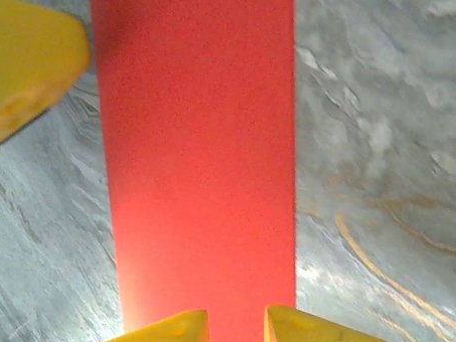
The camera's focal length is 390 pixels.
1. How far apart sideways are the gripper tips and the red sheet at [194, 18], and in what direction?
left: 0.6 in
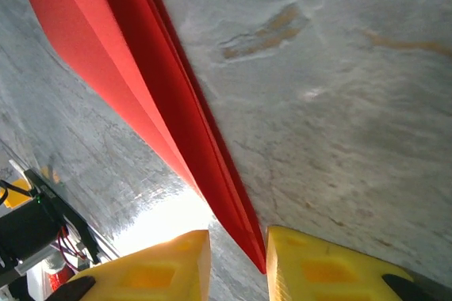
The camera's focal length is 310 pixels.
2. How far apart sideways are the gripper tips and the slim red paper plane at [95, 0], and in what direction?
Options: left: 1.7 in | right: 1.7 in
left: 1.7 in
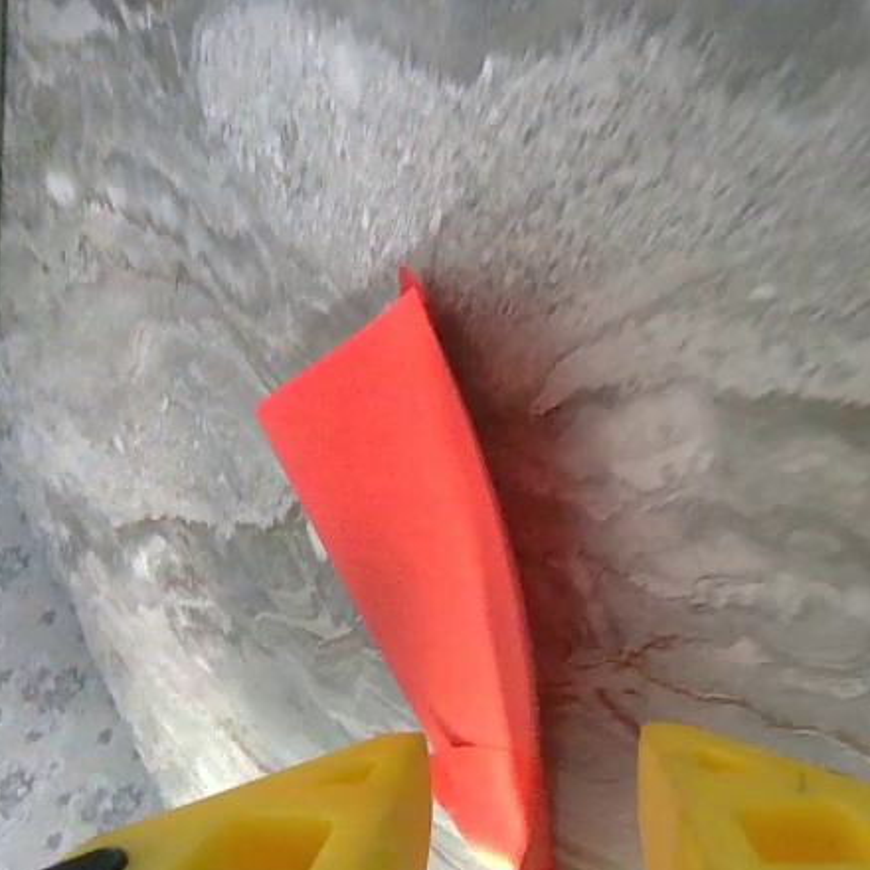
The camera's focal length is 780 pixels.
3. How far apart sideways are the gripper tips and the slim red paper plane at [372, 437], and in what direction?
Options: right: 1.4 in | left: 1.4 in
left: 1.4 in
